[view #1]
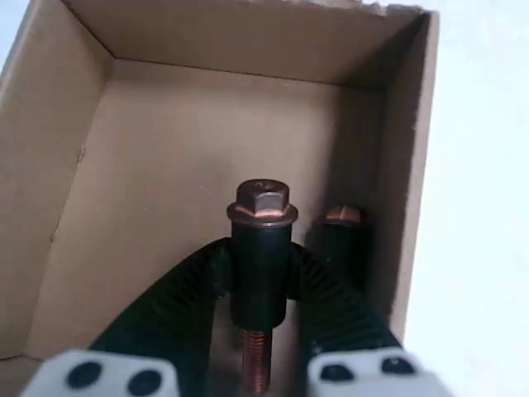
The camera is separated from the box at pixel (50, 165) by 164 mm.
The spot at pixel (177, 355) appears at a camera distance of 81 mm.
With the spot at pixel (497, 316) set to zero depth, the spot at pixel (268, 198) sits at -40 mm.
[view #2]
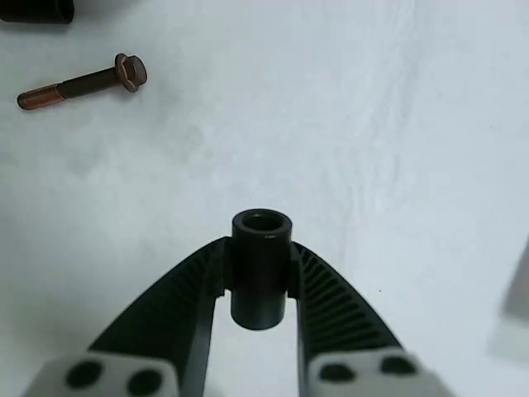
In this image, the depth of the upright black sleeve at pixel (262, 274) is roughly 130 mm.
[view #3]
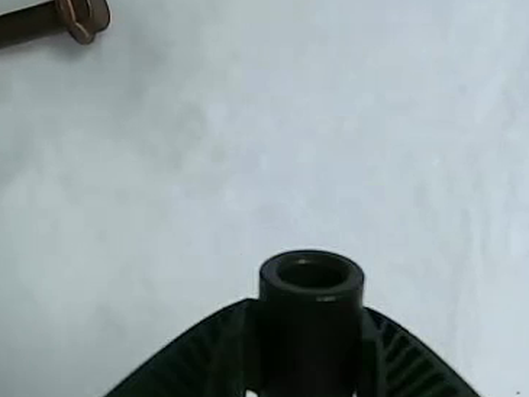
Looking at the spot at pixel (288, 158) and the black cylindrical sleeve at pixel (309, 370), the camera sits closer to the black cylindrical sleeve at pixel (309, 370).
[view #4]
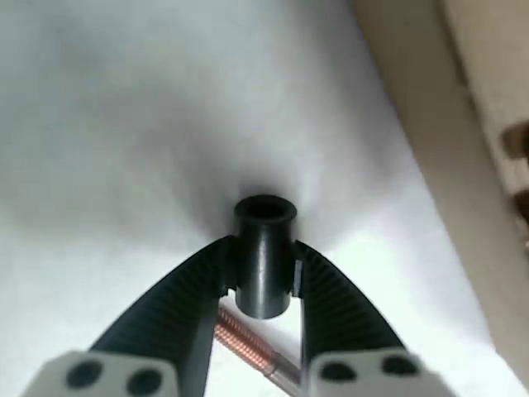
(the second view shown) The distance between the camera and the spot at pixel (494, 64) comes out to 210 mm.
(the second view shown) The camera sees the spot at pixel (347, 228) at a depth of 236 mm.
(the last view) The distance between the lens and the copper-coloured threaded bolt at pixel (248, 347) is 121 mm.
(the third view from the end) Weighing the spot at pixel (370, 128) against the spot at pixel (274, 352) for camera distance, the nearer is the spot at pixel (370, 128).
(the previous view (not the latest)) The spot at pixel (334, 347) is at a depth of 124 mm.
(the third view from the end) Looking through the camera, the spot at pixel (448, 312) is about 250 mm away.
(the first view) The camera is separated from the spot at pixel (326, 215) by 159 mm.
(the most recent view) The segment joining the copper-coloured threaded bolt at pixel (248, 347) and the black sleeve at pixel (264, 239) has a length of 43 mm.
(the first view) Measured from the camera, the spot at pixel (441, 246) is 162 mm away.
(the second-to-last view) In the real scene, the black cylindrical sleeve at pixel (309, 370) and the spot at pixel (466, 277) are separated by 121 mm, point to point.
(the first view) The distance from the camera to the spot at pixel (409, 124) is 132 mm.
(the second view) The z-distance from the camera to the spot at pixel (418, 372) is 73 mm.
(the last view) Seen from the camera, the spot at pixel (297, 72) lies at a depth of 89 mm.
